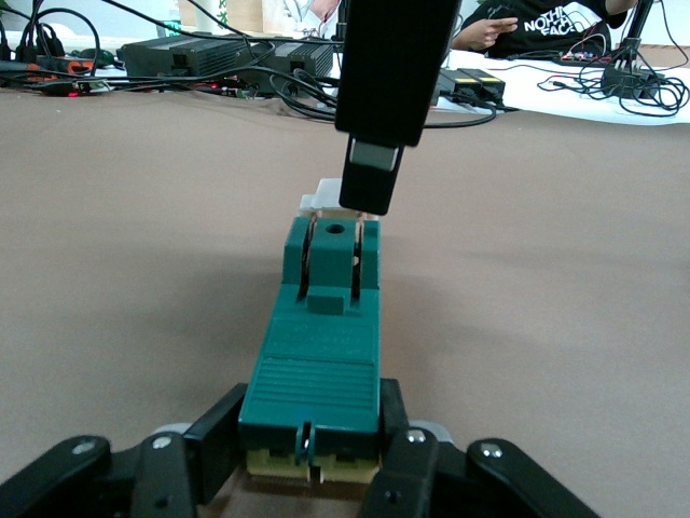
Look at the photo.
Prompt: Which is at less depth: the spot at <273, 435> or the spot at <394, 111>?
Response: The closer one is the spot at <273, 435>.

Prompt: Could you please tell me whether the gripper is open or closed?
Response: Closed around an object

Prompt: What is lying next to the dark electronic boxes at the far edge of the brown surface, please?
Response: Several black cables are lying next to the dark boxes.

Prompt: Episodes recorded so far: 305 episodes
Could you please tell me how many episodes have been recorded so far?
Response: So far, 305 episodes have been recorded.

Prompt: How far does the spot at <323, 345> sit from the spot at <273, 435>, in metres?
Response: I'd say 0.036 m.

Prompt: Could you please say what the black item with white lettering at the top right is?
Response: It is a black shirt worn by a person.

